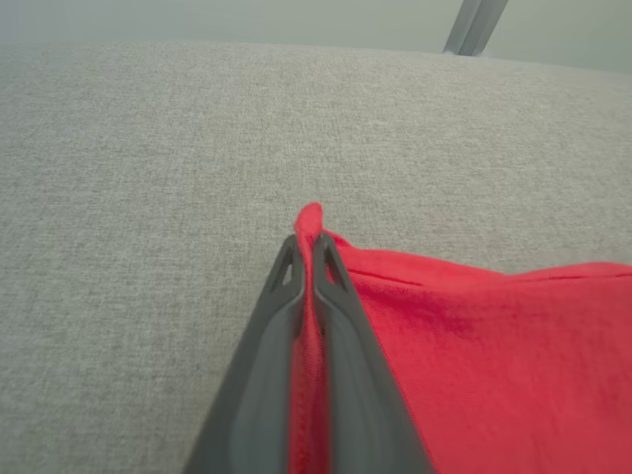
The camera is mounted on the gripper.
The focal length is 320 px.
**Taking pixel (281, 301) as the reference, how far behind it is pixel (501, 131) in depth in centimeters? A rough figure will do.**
about 12 cm

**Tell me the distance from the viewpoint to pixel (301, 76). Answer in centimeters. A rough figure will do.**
about 21 cm

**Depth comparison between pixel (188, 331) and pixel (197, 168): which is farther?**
pixel (197, 168)

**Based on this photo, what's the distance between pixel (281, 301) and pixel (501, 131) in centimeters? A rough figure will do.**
about 18 cm

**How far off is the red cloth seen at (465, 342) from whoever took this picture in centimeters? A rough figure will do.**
about 11 cm

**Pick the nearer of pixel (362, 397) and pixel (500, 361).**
pixel (362, 397)

